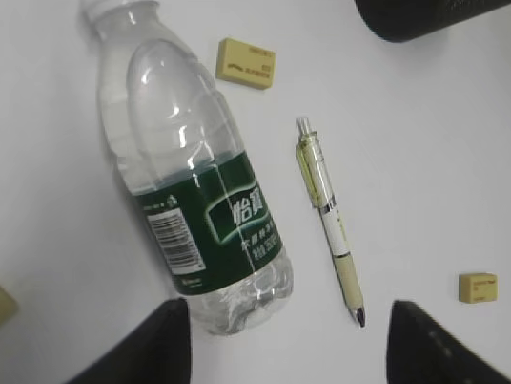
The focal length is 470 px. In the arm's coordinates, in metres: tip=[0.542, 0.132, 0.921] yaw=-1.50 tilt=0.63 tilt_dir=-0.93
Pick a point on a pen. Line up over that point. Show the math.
Pen: at (311, 158)
Going straight down, the gripper lands at: (137, 255)
Error right in the picture ≈ 0.104 m
Error up in the picture ≈ 0.055 m
Picture right, in the arm's axes = (cos(yaw), sin(yaw)) = (cos(-1.50), sin(-1.50)) = (0.071, -0.997)
Picture up, in the arm's axes = (-sin(yaw), cos(yaw)) = (0.997, 0.071)
Move = error right · picture right + error up · picture up = 0.104 · (0.071, -0.997) + 0.055 · (0.997, 0.071) = (0.062, -0.100) m
Goal = tip + move = (0.542, 0.132) + (0.062, -0.100) = (0.604, 0.032) m
Length of the move = √(0.062² + (-0.100)²) = 0.118 m
Lined up before the move (within 0.02 m)? 0.118 ≥ 0.02, so no
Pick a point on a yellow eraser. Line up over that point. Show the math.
Yellow eraser: at (243, 63)
Going straight down, the gripper lands at: (137, 255)
Error right in the picture ≈ 0.056 m
Error up in the picture ≈ 0.104 m
Picture right, in the arm's axes = (cos(yaw), sin(yaw)) = (cos(-1.50), sin(-1.50)) = (0.071, -0.997)
Picture up, in the arm's axes = (-sin(yaw), cos(yaw)) = (0.997, 0.071)
Move = error right · picture right + error up · picture up = 0.056 · (0.071, -0.997) + 0.104 · (0.997, 0.071) = (0.108, -0.048) m
Goal = tip + move = (0.542, 0.132) + (0.108, -0.048) = (0.650, 0.084) m
Length of the move = √(0.108² + (-0.048)²) = 0.118 m
Lined up before the move (within 0.02 m)? 0.118 ≥ 0.02, so no
